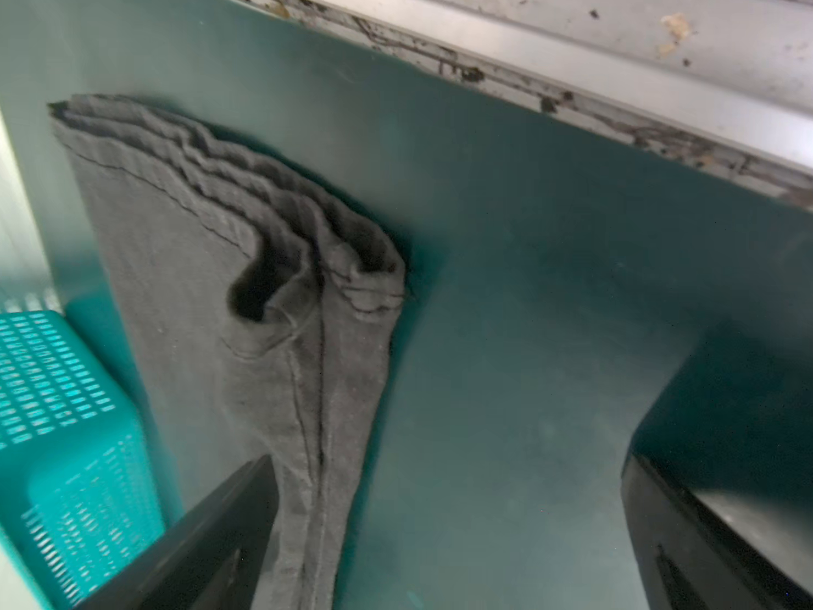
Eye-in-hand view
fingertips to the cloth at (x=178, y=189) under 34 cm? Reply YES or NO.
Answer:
YES.
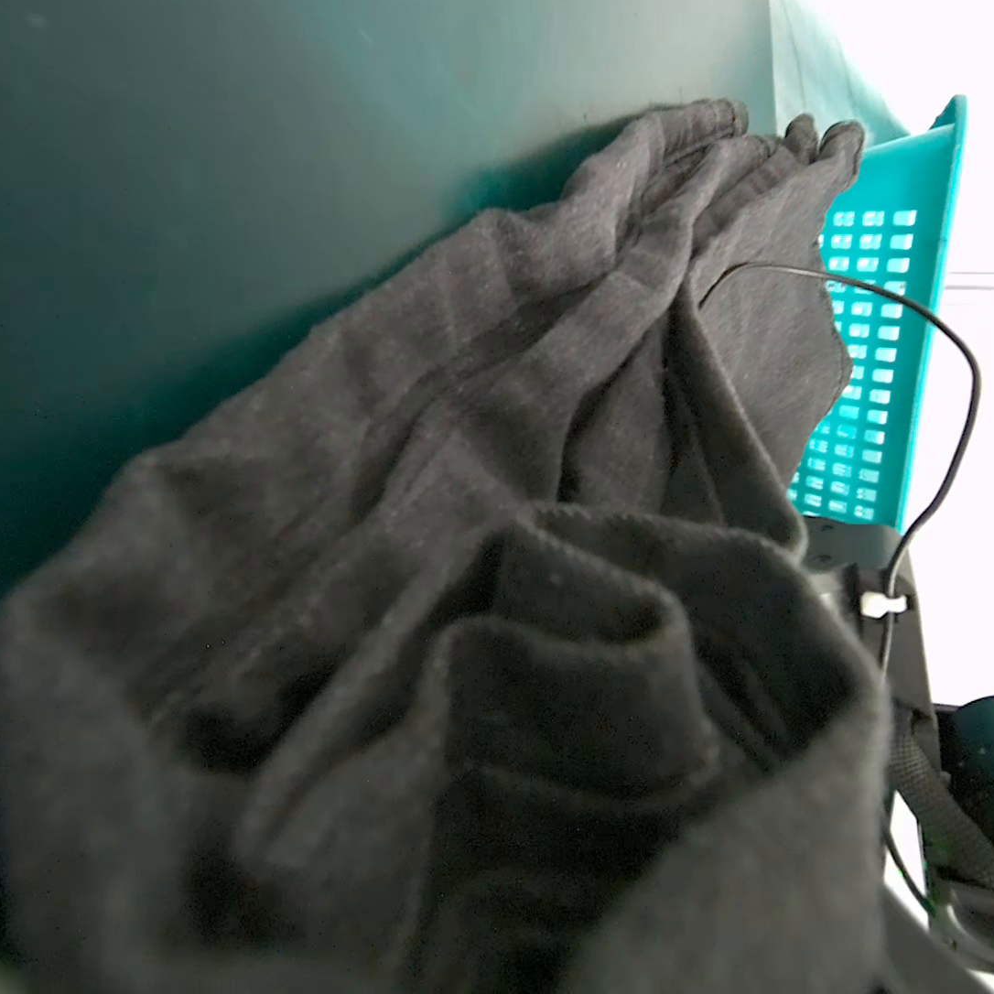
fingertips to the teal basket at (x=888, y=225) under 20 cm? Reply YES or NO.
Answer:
NO.
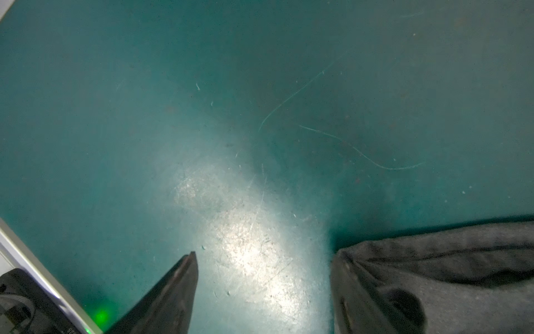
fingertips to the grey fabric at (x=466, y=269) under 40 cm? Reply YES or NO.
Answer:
YES.
